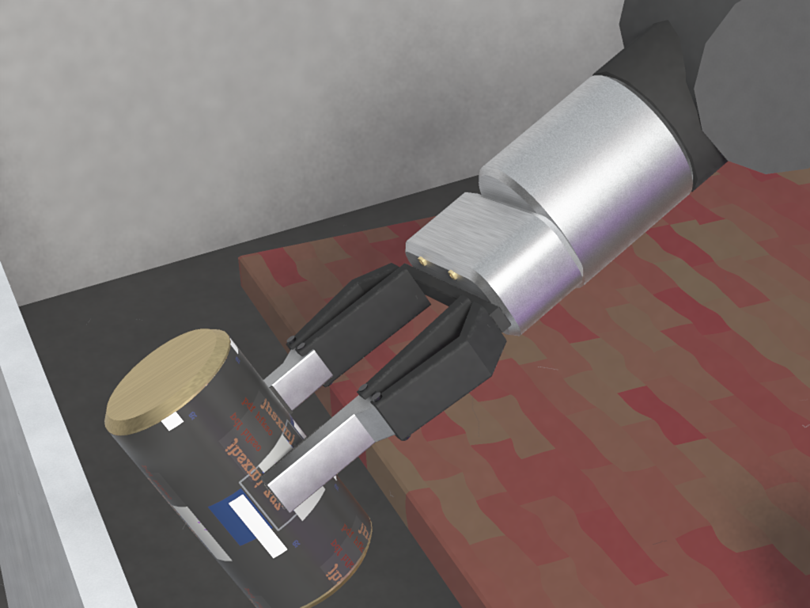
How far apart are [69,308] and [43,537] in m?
2.48

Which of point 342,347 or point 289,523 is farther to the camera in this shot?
point 342,347

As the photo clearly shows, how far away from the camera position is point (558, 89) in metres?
3.79

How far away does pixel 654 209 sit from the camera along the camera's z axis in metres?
0.78

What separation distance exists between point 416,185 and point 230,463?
298.3 centimetres

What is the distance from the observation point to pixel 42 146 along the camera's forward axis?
10.481 feet

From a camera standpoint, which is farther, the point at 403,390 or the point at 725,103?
the point at 725,103

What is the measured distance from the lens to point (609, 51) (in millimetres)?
3826

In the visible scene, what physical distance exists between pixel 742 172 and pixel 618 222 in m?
0.75

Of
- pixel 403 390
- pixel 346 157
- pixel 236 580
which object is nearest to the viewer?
pixel 403 390

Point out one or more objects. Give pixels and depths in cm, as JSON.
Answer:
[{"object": "can", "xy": [219, 463], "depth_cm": 71.7}]

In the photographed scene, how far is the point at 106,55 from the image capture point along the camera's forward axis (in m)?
3.20

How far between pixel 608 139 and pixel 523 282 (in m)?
0.08

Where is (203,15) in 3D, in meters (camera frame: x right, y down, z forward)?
(-0.389, -0.557, 3.270)

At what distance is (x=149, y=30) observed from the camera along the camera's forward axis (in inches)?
126.88

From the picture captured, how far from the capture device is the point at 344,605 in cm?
238.0

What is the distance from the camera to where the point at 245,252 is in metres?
3.46

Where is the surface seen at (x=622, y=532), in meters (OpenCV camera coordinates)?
(0.130, 0.136, 1.010)
